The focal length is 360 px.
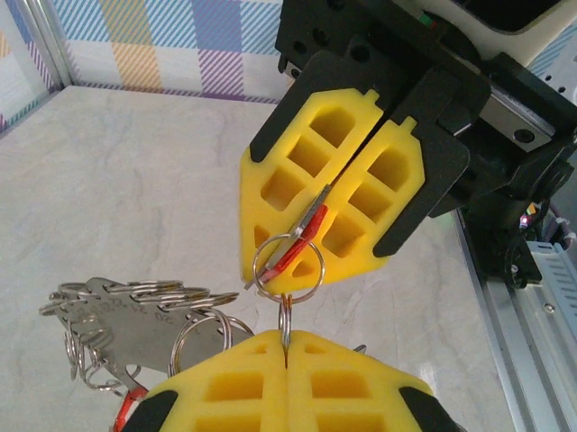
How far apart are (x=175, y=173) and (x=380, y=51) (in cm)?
45.9

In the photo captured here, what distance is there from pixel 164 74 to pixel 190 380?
0.769 meters

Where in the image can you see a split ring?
(288, 265)

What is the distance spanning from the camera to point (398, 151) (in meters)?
0.099

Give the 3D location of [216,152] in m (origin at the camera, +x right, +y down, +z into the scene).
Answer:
(-0.106, -0.104, 0.567)

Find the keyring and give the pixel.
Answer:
[108, 310]

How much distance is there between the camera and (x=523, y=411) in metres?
0.309

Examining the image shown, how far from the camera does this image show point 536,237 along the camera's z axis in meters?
0.461

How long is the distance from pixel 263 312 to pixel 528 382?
0.849ft

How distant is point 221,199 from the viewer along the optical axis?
0.489 m

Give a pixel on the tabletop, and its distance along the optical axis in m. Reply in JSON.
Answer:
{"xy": [135, 180], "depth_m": 0.511}

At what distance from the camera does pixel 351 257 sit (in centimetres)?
10.1

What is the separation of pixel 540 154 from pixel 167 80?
749 mm

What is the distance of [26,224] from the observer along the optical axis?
443mm

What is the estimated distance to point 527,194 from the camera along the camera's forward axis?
39.5 centimetres

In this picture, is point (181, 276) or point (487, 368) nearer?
point (487, 368)

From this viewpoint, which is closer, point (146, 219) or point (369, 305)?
point (369, 305)

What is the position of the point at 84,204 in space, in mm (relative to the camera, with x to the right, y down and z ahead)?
(-267, -17, 472)

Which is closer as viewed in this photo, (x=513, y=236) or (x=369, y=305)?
(x=369, y=305)

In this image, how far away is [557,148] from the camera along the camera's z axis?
11.1 cm
